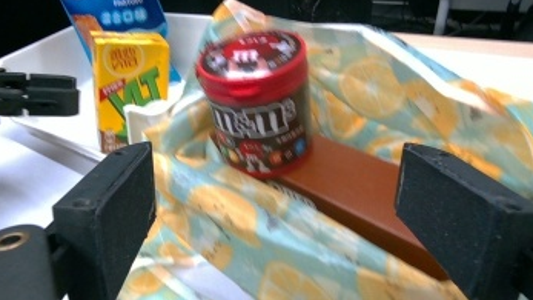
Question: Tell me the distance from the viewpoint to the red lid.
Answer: Roughly 17.7 cm from the viewpoint.

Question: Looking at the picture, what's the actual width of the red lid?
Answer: 6.1 cm

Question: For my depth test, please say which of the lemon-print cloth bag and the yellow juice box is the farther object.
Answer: I'd go with the yellow juice box.

